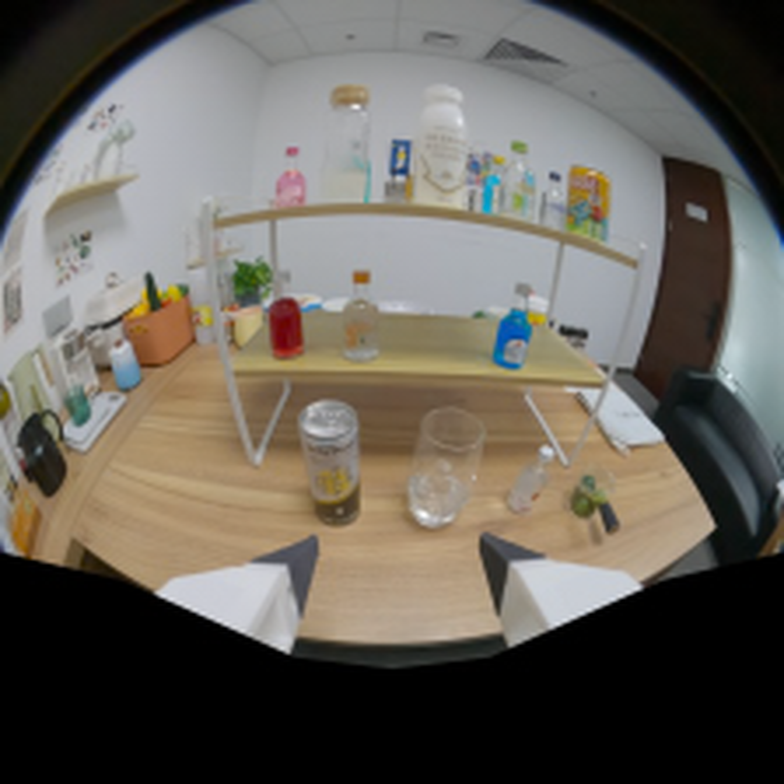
- Quick one: tapping the red bottle near 285,327 to move it nearer the blue bottle near 512,337. right or left side, as seen in the image? Format: JSON
- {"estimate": "left"}
- In a y-up frame laid over the photo, is the y component of the offset vector from the metal can near 330,463 toward the small green plant near 253,278 negative or positive? Format: JSON
- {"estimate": "positive"}
- One statement says the orange pot near 162,327 is right of the image centre; another says it is left. Which should be accepted, the second or the first? Format: JSON
- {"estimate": "the second"}
- Seen from the camera, is the motion left or right when the hand shifts sideways from where the blue bottle near 512,337 is to where the metal can near 330,463 is? Format: JSON
- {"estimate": "left"}
- For which would a laser rangefinder at the camera measure a shorter light flight time: the metal can near 330,463 or the small green plant near 253,278? Format: JSON
- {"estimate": "the metal can"}
- Gust hitting the small green plant near 253,278 on its centre-facing side: would it move left or right in the photo? Format: JSON
- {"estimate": "left"}
